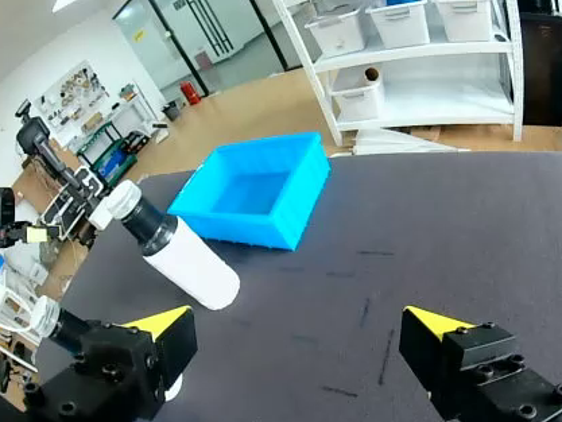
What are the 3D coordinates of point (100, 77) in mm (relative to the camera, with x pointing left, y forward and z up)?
(2983, 3568, 2130)

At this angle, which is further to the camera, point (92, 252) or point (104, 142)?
point (104, 142)

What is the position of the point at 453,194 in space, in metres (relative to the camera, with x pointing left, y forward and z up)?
(-0.218, 0.315, 0.021)

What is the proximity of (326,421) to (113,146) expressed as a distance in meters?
4.466

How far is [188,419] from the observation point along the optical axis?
0.861 feet

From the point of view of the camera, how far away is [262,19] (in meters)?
2.947

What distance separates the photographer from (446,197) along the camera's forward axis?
318 millimetres

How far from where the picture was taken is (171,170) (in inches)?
113.16

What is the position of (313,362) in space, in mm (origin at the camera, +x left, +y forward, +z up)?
(-30, 263, -155)

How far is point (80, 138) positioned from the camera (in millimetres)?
3438

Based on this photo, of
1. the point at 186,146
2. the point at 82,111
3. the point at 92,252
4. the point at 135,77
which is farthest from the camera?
the point at 135,77

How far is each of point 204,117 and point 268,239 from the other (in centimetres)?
358.8

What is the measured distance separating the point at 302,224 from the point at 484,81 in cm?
172.0

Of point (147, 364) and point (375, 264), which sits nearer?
point (147, 364)

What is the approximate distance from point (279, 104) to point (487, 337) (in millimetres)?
2937

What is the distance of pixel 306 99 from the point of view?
2593 millimetres

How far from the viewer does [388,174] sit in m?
0.387

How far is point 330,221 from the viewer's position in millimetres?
378

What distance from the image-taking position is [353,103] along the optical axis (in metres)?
1.482

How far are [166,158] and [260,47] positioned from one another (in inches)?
73.30

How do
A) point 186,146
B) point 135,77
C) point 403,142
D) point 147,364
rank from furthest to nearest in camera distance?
point 135,77
point 186,146
point 403,142
point 147,364

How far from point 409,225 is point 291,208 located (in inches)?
5.81

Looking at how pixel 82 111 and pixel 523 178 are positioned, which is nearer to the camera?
pixel 523 178
